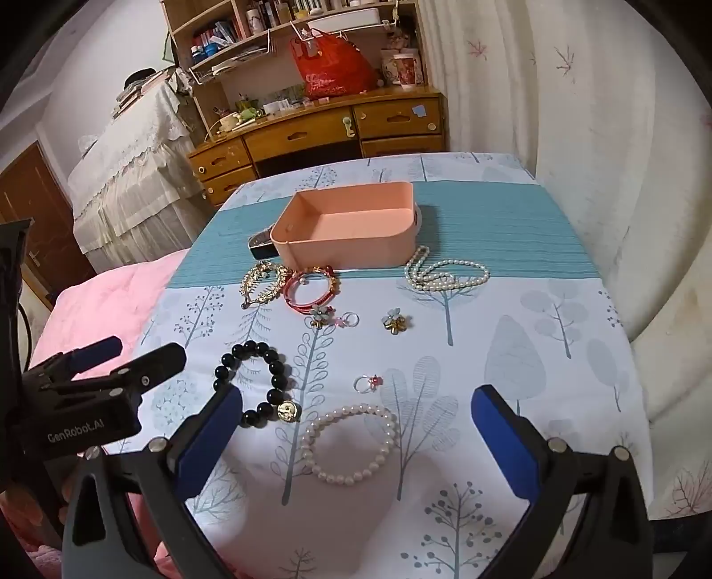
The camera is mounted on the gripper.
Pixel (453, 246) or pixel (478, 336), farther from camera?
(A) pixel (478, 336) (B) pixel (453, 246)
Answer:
B
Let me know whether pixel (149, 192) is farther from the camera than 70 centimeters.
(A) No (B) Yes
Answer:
B
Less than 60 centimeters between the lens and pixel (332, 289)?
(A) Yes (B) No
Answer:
A
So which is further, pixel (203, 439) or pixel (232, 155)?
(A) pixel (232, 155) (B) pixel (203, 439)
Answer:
A
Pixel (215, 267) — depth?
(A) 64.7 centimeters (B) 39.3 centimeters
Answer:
B
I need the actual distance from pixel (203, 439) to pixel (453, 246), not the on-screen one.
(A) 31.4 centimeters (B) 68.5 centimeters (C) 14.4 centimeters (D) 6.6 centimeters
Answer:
A
